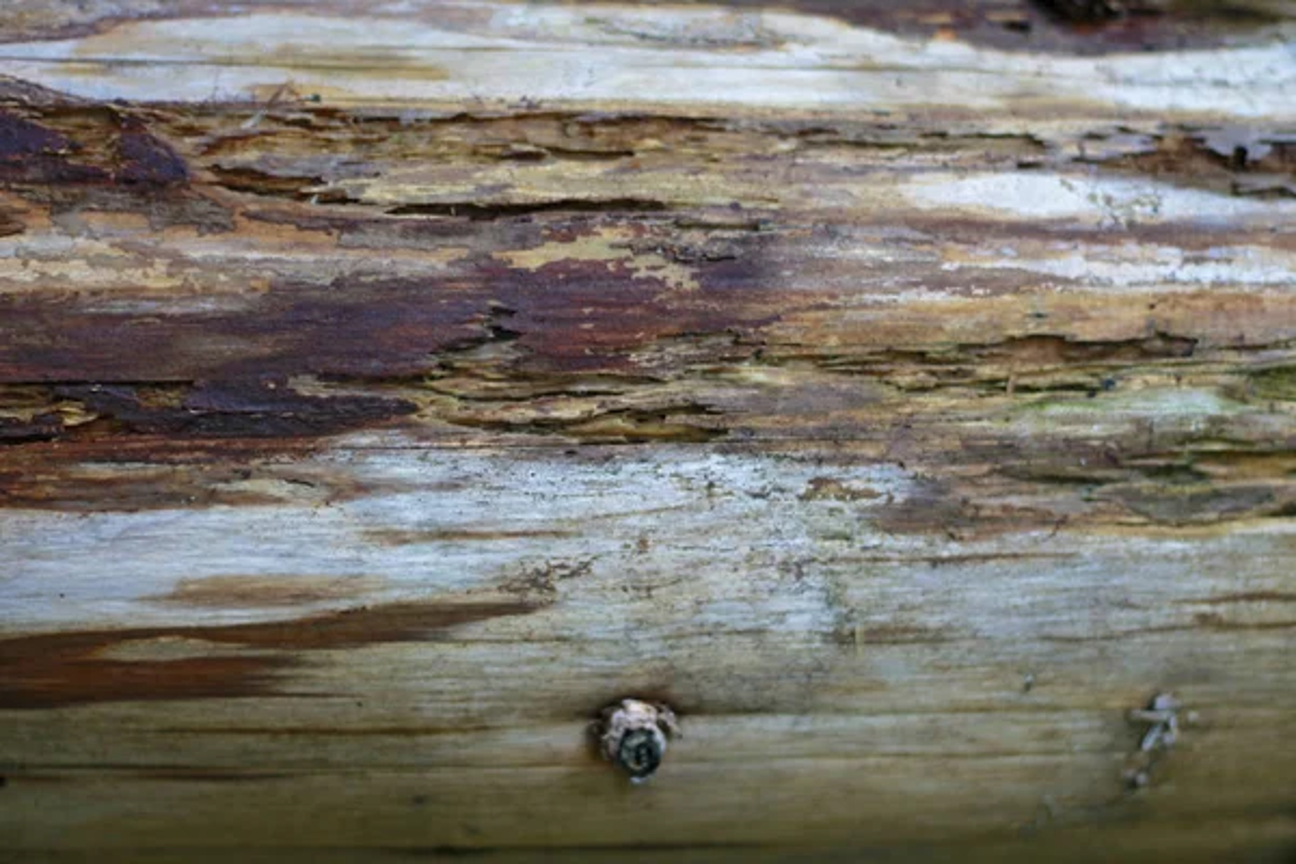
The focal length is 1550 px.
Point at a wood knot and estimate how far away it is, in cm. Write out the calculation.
Position in the image: (636, 735)
Opposite edges: (621, 767), (651, 703)
Apparent size = √((651 - 621)² + (767 - 703)²) = 71 px
Physical size ≈ 1.5 cm
Distance from the camera = focal length · physical size / apparent size = 1550 · 1.5 / 71 = 32.7 cm
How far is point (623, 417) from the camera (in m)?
0.31
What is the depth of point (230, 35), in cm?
34.7
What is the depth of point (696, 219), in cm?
32.6
